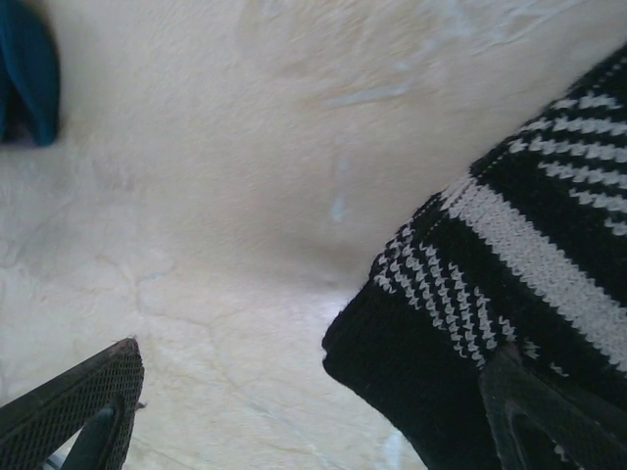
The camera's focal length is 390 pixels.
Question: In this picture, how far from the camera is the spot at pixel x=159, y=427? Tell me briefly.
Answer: It's 0.188 meters away.

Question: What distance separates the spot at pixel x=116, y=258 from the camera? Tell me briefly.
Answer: It's about 0.182 meters away.

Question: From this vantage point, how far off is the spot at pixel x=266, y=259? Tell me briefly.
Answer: 0.133 meters, roughly.

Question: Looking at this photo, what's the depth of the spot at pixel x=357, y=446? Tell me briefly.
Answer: Looks like 0.127 meters.

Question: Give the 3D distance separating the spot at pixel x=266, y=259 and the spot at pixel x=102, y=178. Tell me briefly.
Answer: approx 0.097 meters

